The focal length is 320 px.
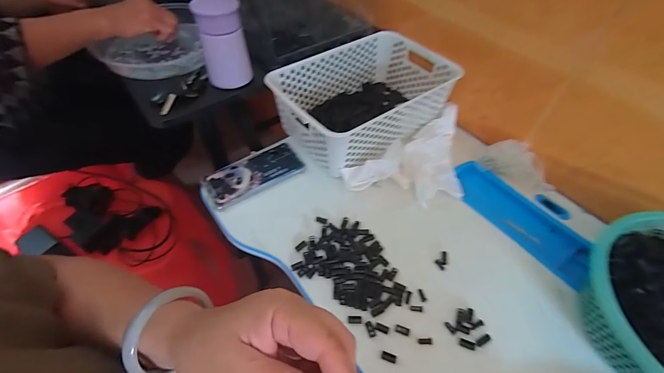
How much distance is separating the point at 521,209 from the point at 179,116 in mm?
593

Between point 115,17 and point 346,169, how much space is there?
19.18 inches

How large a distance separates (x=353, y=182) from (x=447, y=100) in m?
0.28

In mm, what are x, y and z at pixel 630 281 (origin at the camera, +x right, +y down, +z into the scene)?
(355, 113, 377)

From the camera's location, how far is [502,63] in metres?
0.54

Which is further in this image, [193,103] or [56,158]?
[56,158]

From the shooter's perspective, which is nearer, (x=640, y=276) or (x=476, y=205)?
(x=640, y=276)

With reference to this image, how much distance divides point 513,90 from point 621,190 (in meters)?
0.22

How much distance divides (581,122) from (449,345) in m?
0.39

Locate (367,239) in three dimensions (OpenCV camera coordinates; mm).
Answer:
(53, 79, 474)

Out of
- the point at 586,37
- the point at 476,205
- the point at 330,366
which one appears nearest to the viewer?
the point at 330,366

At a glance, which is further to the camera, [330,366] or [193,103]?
[193,103]

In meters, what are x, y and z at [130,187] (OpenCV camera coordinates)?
(-0.496, 0.003, 0.780)

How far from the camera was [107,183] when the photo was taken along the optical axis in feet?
2.50

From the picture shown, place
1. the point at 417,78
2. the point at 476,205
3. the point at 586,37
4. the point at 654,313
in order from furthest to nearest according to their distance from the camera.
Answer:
the point at 417,78 > the point at 476,205 > the point at 586,37 > the point at 654,313

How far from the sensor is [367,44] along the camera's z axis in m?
0.67

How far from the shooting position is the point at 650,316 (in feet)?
1.16

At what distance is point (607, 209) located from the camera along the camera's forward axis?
50.3 cm

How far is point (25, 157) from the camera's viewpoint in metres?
0.77

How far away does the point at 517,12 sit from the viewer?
481mm

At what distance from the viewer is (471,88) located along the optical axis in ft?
1.97

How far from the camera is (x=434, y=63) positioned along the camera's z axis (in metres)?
0.63

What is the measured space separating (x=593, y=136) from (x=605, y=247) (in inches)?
7.00
